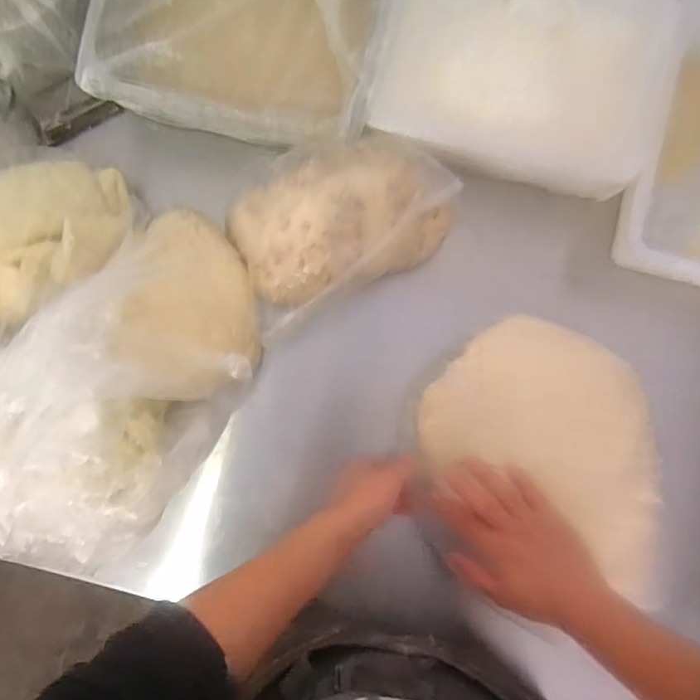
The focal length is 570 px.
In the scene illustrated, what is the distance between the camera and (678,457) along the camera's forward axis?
0.750m

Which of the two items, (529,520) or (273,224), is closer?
(529,520)

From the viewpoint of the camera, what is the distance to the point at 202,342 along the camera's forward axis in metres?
0.610

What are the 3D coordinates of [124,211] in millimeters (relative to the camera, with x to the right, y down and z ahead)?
(-267, -162, 664)

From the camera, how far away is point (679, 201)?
78.9 centimetres

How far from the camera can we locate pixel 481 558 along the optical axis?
617 millimetres

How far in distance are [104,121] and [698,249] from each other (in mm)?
783

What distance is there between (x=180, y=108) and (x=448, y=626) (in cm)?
68.8

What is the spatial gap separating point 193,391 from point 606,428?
453 mm

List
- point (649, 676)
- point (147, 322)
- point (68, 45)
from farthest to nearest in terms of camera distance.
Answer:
point (68, 45) > point (147, 322) > point (649, 676)

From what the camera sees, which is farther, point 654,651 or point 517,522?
point 517,522

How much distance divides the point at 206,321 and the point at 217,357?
0.133ft

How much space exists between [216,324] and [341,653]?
1.149ft

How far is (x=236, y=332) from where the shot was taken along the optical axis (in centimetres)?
63.3

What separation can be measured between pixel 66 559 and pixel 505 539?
43.8 cm

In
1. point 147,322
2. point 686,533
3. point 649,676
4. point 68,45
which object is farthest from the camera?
point 686,533

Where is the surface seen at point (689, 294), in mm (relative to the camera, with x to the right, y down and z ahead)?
(429, -68, 765)

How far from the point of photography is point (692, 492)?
734 millimetres

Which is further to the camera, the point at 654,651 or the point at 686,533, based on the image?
the point at 686,533

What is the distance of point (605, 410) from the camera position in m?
0.644

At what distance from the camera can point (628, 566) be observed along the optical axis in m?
0.630

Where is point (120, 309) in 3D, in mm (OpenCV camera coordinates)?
(-237, -40, 576)

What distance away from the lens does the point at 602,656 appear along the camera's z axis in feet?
1.707
